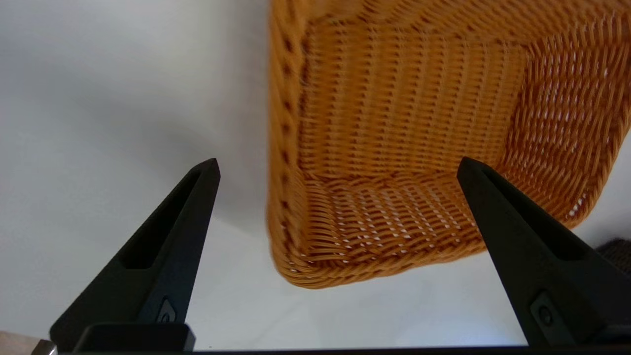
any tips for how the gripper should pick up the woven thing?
grip it gently by the rim so the weave doesn't get crushed or bent.
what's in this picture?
an empty orange-brown wicker basket sits on a pale surface, with two black gripper fingers in front of it.
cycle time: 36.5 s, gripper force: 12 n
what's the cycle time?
36.5 s
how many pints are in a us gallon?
8 pints
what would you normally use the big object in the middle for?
it's normally used for holding or carrying things like bread, fruit or small household items.
depth of the orange-tan basket near <419, 148>
Report lengths in meters.
~0.274 metres
